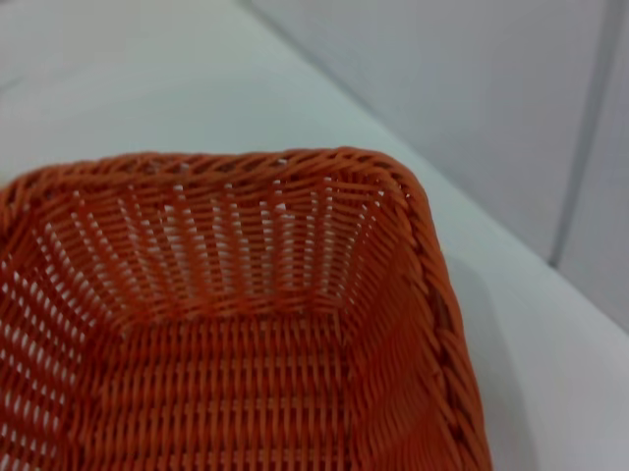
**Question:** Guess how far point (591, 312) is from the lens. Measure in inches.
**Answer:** 12.9 in

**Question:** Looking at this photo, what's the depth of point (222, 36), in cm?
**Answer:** 55.8 cm

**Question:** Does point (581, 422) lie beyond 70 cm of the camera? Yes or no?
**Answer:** No

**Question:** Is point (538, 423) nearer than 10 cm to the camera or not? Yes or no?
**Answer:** No

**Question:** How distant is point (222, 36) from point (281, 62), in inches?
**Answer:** 3.1 in

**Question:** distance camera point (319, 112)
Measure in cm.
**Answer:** 46.5 cm

